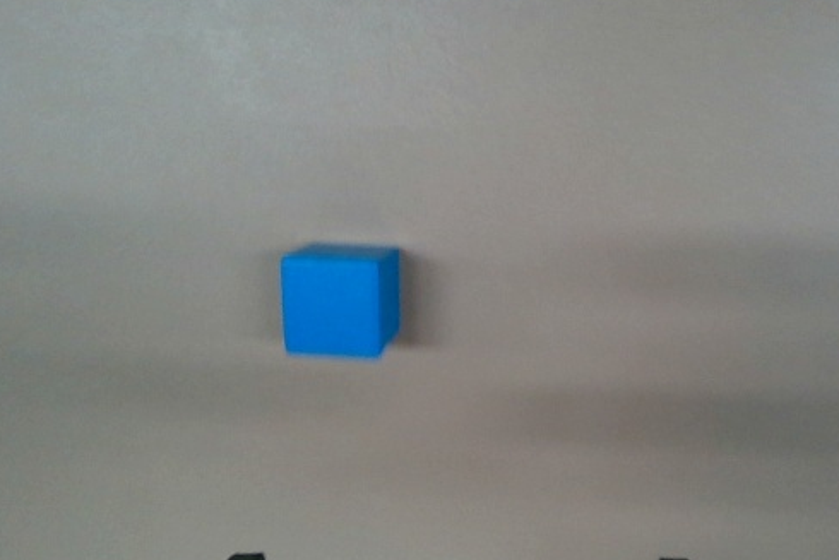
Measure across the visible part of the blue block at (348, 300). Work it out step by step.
True span ≈ 6.0 cm
Endpoints: (281, 300), (399, 300)
Span in pixels = 399 − 281 = 118 px
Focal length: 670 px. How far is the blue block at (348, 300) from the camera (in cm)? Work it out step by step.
Distance from the camera = focal length × true span / span in pixels = 670 × 6.0 / 118 = 34.1 cm
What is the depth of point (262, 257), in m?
0.368
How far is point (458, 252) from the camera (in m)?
0.364
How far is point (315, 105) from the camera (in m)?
0.344
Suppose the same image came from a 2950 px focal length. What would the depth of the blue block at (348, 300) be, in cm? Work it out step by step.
Distance from the camera = focal length × true span / span in pixels = 2950 × 6.0 / 118 = 150.0 cm
